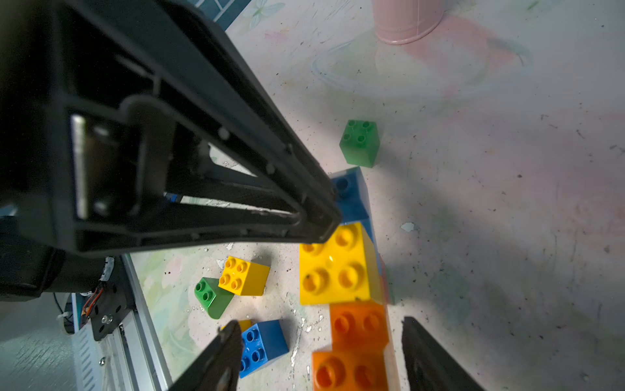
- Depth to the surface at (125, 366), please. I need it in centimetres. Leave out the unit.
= 29.5
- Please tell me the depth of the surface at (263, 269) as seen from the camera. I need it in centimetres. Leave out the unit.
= 25.3
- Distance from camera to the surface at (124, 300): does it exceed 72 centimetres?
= No.
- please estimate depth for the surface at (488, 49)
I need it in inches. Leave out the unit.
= 10.3
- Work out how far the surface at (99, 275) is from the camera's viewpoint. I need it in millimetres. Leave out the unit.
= 340
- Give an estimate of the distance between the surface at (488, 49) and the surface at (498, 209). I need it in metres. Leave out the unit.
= 0.189
